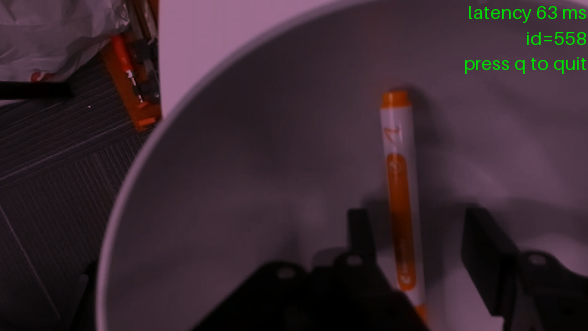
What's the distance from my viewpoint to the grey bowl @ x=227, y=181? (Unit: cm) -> 13.6 cm
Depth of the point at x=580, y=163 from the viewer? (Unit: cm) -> 14.6 cm
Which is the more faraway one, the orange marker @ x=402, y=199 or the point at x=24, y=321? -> The point at x=24, y=321
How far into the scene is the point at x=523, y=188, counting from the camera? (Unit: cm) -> 16.2 cm
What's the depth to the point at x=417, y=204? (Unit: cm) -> 16.3 cm
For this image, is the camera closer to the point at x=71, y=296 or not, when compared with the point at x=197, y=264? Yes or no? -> No
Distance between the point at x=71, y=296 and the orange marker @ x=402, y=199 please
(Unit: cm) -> 104.2 cm
